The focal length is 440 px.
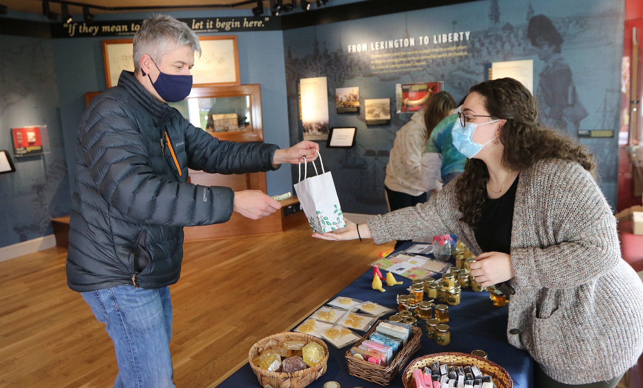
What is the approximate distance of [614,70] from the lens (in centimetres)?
442

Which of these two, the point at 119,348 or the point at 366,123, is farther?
the point at 366,123

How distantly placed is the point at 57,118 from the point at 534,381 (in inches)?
264

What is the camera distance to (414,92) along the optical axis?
5652mm

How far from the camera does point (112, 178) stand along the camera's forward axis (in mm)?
1479

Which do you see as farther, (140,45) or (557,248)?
(140,45)

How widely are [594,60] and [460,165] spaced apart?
2749 millimetres

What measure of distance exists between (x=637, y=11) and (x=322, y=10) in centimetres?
372

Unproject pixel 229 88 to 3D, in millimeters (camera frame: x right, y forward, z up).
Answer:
(-1337, 6402, 1538)

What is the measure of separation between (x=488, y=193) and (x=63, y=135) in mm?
6334

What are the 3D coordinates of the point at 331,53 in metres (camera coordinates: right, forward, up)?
(0.14, 6.28, 1.99)

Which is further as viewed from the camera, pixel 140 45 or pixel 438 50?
pixel 438 50

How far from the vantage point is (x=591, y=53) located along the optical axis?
177 inches

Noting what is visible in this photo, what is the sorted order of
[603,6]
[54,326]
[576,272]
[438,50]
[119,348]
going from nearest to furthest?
[576,272] → [119,348] → [54,326] → [603,6] → [438,50]

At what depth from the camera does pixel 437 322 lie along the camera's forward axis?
70.2 inches

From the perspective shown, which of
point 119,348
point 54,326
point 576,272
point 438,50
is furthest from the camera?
point 438,50

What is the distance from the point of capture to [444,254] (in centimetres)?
264

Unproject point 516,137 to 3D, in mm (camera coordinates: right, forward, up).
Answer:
(724, 1637, 208)

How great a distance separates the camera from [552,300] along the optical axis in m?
1.52

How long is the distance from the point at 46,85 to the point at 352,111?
4.26 metres

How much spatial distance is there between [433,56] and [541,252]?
4.48 metres

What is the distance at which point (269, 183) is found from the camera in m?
7.03

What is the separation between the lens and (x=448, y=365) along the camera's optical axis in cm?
147
